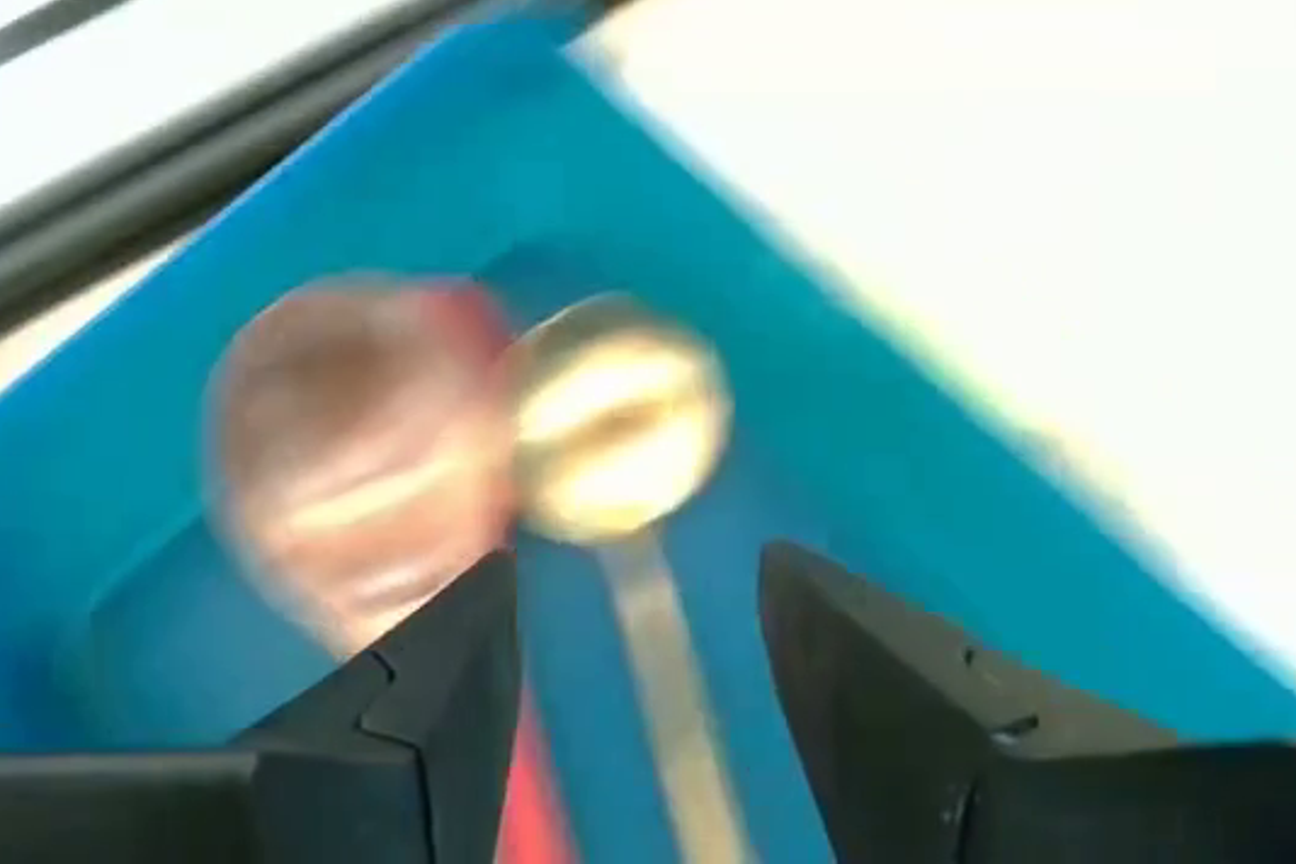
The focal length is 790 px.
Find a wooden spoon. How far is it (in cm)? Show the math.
Location: (362, 464)
Edges: (215, 469), (508, 461)
Span in pixels = sqrt((508 - 215)^2 + (469 - 461)^2) = 293 px
Physical span: about 6.0 cm
Distance = focal length * physical span / span in pixels = 790 * 6.0 / 293 = 16.2 cm
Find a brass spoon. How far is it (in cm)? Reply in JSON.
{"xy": [615, 428], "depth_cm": 17.6}
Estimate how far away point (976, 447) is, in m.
0.14
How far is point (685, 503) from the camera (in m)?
0.19
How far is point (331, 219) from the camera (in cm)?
15.9
